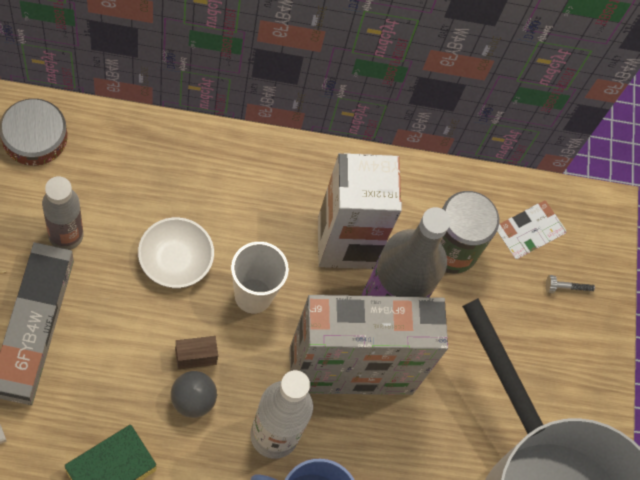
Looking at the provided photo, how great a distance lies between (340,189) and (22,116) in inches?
17.67

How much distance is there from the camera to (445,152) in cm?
211.3

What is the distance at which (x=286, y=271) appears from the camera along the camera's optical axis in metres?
1.46

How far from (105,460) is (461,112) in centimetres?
87.5

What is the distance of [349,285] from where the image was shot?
1.58m

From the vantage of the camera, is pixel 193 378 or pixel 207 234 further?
pixel 207 234

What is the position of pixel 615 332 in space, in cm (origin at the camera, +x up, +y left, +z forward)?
(-12.2, -39.0, 159.9)

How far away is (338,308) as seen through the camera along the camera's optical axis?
1349 mm

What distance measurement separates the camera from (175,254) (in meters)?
1.56

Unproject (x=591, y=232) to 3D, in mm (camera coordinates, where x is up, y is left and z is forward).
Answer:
(10, -370, 1651)

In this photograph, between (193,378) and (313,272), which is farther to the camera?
(313,272)

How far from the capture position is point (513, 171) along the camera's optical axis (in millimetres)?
1671

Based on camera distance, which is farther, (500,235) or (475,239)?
(500,235)

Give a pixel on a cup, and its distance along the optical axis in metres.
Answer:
(258,275), 1.547 metres

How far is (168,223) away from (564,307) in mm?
532

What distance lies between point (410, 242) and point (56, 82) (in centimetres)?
92.8

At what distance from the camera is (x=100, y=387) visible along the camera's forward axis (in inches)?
58.37

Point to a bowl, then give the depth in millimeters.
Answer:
[176, 252], 1557 millimeters

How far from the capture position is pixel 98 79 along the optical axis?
202.1 cm
